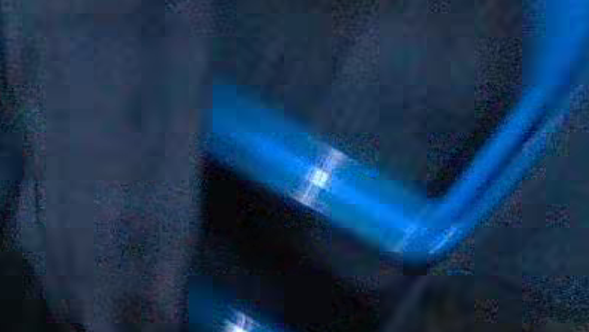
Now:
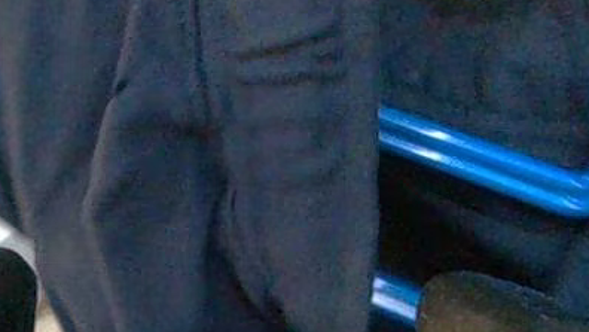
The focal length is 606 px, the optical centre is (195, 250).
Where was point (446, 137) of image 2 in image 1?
moved
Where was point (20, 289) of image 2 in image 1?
on the gripper
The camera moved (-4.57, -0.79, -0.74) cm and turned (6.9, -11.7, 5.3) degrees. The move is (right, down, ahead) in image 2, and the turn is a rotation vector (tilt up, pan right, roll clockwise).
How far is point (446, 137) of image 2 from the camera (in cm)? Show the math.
In image 1: it moved, so can't triangulate
Depth by eye ≈ 11.4 cm
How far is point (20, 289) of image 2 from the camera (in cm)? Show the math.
In image 1: it moves with the camera, so can't triangulate
Depth by eye ≈ 9.4 cm
